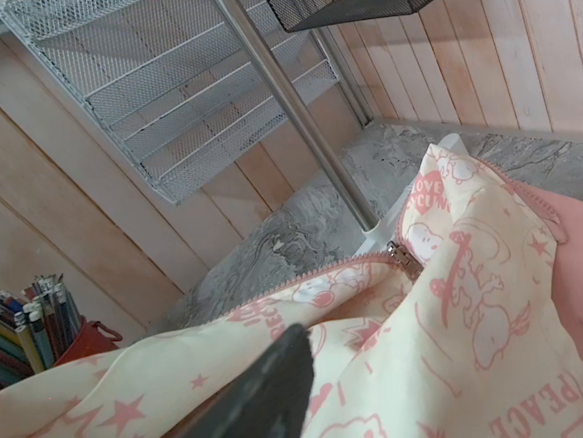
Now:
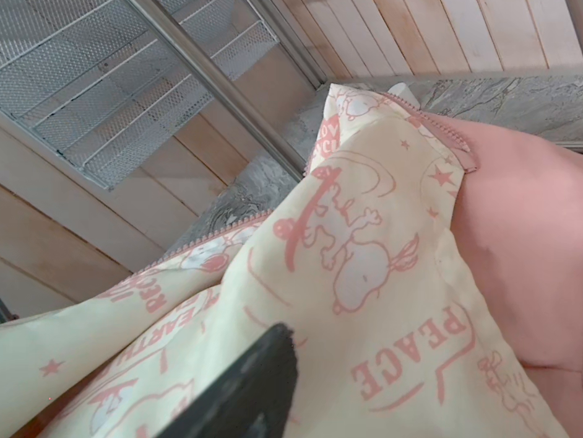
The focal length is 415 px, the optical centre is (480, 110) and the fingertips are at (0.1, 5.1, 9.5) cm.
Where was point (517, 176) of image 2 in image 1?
out of view
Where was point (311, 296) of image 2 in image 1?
[460, 352]
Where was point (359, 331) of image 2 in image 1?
[491, 388]
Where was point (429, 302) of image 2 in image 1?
[544, 367]
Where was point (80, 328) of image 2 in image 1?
[221, 347]
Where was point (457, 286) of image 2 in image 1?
[564, 355]
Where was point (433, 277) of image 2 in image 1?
[543, 343]
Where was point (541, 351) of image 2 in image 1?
out of view
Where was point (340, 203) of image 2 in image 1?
[473, 267]
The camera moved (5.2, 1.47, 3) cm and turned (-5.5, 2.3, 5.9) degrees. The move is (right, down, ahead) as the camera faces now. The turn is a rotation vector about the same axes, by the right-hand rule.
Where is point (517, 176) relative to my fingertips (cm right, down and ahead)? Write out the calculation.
In image 1: out of view, so can't triangulate
Depth by eye ≈ 22.4 cm
Right of the camera ≈ 2.0 cm
Down from the camera ≈ 3.3 cm
Offset = (right, down, depth) - fingertips = (2.0, 3.3, 22.4) - (0.1, 5.1, 9.5) = (1.9, -1.8, 12.9) cm
Between the fingers? no
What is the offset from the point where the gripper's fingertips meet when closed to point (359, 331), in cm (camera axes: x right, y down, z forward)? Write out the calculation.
In image 1: (491, 388)
Lens distortion: small
With the camera's turn undone = (491, 388) rotated by (5.5, -2.3, -5.9) degrees = (499, 332)
Shift in x = 499 - 359 = 140 px
Pixels from centre = 499 - 480 = 19 px
Depth = (focal length · move right - pixels from centre · move ahead) / shift = (415 · 5.2 - 19 · 3) / 140 = (2158 - 57) / 140 = 2101 / 140 = 15.0 cm
Right of the camera ≈ -4.4 cm
Down from the camera ≈ 7.4 cm
Offset = (right, down, depth) - fingertips = (-4.4, 7.4, 15.0) - (0.1, 5.1, 9.5) = (-4.5, 2.3, 5.5) cm
Between the fingers? no
